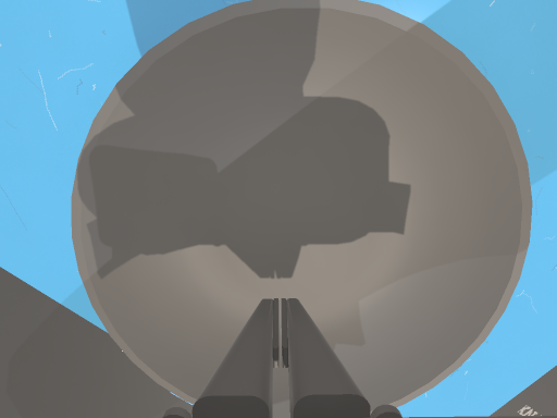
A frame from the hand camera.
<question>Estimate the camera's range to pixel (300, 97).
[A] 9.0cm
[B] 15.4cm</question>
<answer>A</answer>
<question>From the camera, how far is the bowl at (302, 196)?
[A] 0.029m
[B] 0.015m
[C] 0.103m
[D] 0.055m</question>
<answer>C</answer>
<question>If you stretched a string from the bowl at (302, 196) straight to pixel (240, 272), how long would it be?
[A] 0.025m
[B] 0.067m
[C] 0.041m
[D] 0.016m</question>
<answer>C</answer>
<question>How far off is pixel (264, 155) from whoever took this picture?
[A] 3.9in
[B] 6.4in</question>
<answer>A</answer>
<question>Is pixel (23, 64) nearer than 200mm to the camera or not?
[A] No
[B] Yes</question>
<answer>B</answer>
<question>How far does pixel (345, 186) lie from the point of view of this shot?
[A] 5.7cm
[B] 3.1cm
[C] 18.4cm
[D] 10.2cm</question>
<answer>D</answer>
